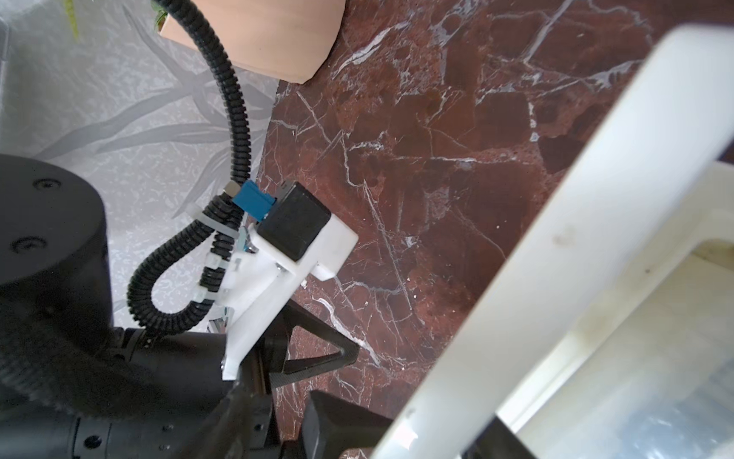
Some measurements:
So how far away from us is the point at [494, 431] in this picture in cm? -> Roughly 8 cm.
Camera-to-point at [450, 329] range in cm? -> Roughly 23 cm.
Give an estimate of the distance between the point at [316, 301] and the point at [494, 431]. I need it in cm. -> Roughly 30 cm.
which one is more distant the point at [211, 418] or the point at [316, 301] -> The point at [316, 301].
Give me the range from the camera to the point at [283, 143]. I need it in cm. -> Roughly 47 cm.
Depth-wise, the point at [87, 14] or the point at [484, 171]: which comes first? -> The point at [484, 171].
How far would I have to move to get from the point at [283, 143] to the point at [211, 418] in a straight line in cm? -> Roughly 44 cm.
